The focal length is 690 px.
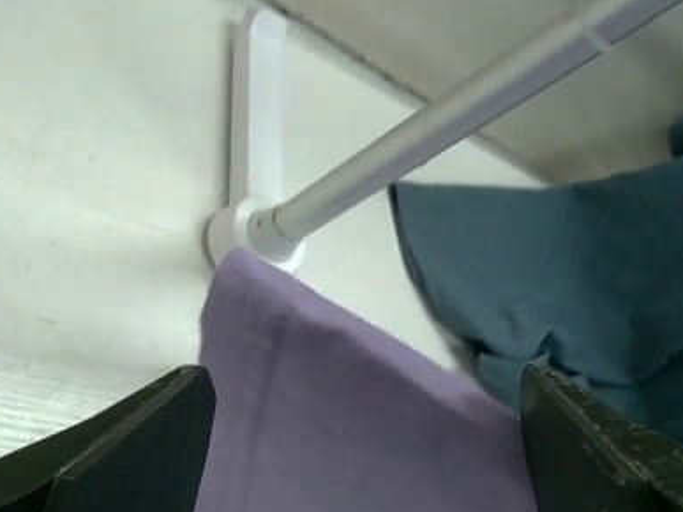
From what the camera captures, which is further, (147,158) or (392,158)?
(147,158)

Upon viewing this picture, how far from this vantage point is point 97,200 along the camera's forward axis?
0.402m

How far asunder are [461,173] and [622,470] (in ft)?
1.931

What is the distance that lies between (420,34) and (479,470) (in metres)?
0.534

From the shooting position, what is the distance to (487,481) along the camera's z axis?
147 millimetres

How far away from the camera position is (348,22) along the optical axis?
23.87 inches

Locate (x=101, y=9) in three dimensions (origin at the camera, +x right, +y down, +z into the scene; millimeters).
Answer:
(-150, -154, 455)

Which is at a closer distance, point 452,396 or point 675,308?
point 452,396

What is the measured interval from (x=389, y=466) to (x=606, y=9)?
207mm

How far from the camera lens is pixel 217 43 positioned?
50.9cm

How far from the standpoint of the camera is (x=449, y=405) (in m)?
0.146

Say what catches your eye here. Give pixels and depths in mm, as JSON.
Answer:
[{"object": "rack", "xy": [525, 82], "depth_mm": 301}]

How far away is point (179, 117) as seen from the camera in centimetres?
46.2

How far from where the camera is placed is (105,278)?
1.266 ft

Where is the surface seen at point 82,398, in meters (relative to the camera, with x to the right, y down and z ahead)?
(-0.130, 0.072, 0.353)

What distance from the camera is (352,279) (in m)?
0.506

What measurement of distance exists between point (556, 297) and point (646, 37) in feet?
0.832

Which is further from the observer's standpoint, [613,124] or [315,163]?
[613,124]
